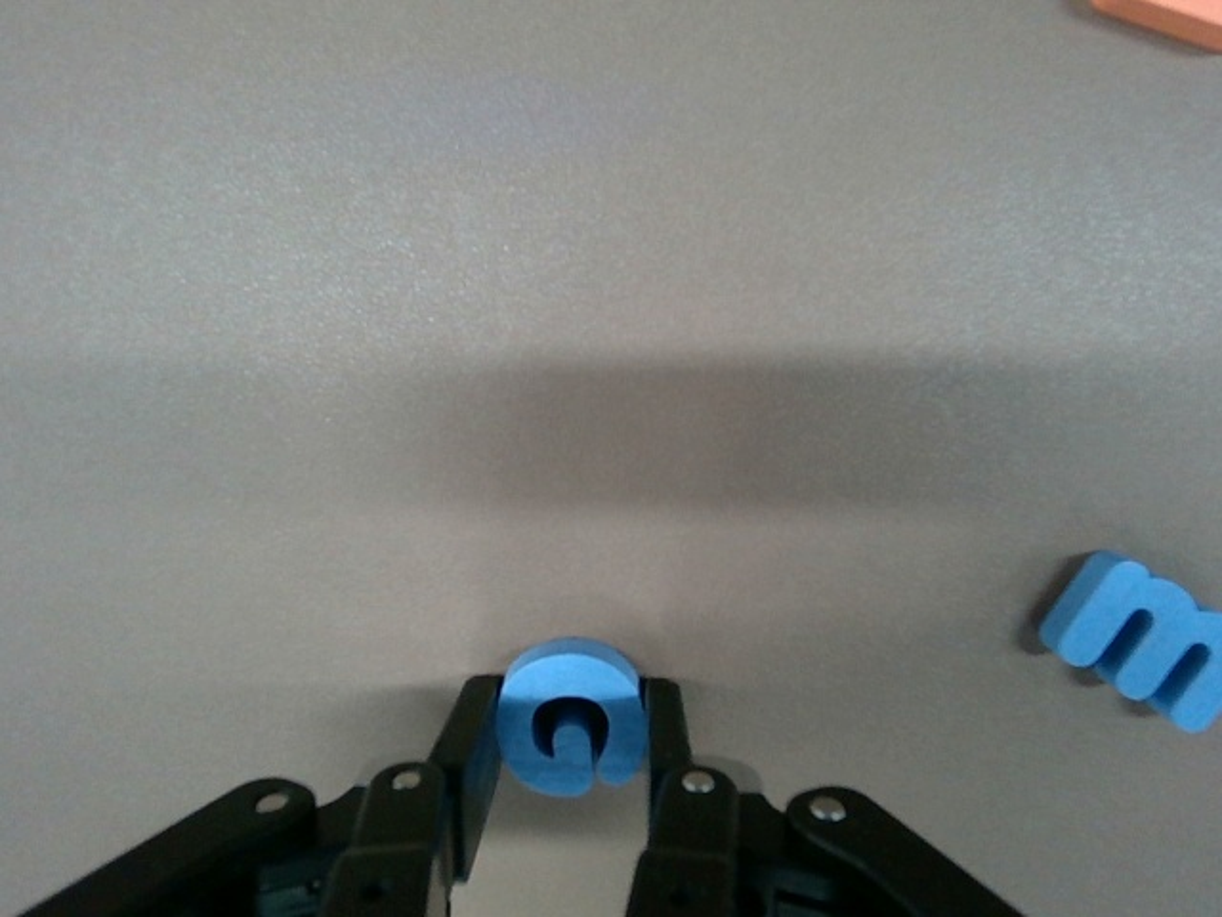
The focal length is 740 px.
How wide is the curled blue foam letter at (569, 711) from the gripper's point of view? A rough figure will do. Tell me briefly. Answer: To grasp the curled blue foam letter at (569, 711), the gripper must open about 0.03 metres.
